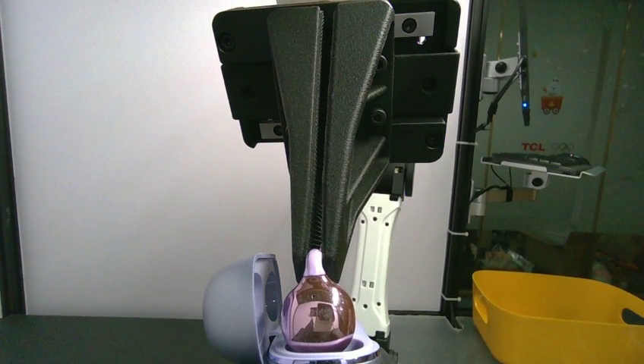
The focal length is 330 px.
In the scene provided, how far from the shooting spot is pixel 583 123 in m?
2.429

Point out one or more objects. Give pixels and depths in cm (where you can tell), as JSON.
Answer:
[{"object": "lid", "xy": [232, 307], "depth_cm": 7.4}, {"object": "yellow bin", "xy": [558, 315]}, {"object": "lavender earbud", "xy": [317, 312], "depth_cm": 7.7}]

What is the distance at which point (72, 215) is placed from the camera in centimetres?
73.0

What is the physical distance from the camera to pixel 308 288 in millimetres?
80

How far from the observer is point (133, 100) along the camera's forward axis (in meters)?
0.702

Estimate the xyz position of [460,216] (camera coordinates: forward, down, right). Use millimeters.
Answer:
(750, 73, 309)

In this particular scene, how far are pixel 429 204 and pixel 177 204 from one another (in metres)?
0.572

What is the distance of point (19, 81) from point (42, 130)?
10.7 cm

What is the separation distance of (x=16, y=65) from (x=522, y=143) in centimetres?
277.4

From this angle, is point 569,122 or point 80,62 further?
point 569,122

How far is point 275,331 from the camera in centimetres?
8.9

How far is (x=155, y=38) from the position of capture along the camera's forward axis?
2.257ft

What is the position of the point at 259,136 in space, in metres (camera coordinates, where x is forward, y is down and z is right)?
(0.164, -0.024, -0.033)

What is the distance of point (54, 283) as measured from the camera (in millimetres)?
751

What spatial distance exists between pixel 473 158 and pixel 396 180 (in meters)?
0.351

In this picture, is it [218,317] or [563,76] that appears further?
[563,76]

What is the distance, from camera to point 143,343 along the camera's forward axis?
25.41 inches

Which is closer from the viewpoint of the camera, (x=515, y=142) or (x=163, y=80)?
(x=163, y=80)
